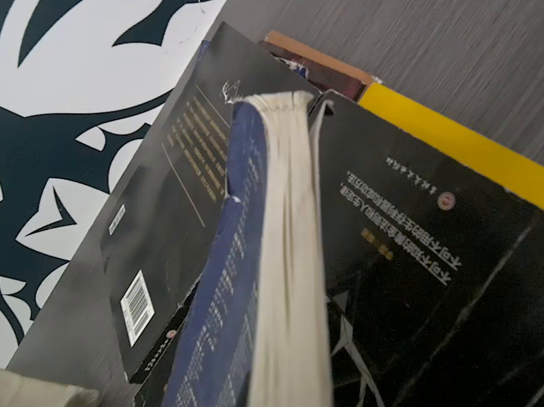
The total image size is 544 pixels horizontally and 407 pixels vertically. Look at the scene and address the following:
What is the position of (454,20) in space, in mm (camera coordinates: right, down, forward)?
(108, -101, 216)

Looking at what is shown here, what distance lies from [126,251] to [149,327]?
0.242 feet

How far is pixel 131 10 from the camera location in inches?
18.44

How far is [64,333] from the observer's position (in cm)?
53.2

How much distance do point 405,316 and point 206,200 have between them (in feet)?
0.448

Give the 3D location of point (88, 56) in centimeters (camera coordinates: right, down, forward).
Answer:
(-22.8, -17.3, 48.0)

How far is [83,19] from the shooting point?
456mm

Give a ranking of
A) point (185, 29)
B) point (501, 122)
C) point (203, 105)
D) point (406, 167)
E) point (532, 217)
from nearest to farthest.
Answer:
point (532, 217), point (406, 167), point (501, 122), point (203, 105), point (185, 29)

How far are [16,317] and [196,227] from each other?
0.557 meters

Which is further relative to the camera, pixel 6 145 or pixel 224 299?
pixel 6 145

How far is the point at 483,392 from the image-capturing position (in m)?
0.118

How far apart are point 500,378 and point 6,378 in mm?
407

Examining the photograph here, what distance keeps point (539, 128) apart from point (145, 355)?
24.4 cm

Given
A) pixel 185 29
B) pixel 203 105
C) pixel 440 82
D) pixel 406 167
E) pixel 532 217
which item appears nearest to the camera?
pixel 532 217

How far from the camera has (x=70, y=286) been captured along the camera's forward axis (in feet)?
1.883

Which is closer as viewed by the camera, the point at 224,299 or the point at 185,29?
the point at 224,299

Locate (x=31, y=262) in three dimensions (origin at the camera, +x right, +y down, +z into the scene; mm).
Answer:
(-356, 79, 601)

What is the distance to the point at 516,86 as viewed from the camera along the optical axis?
7.03 inches

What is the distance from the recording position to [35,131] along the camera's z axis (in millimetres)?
505

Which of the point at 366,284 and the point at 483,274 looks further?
the point at 366,284

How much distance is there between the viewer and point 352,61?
0.890ft

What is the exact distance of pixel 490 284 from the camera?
122 mm

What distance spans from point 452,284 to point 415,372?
31 mm
